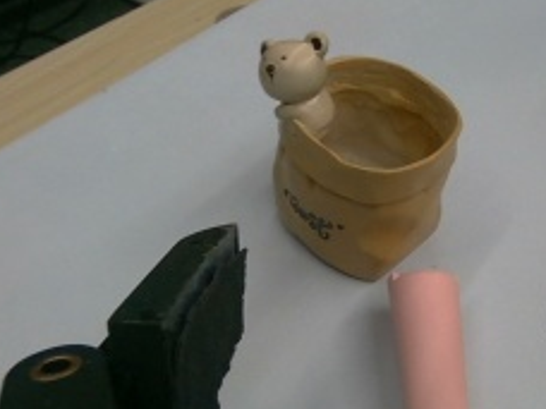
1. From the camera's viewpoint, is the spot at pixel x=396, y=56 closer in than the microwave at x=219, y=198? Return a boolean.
Not in frame.
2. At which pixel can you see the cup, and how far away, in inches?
x=369, y=180, 7.8 in
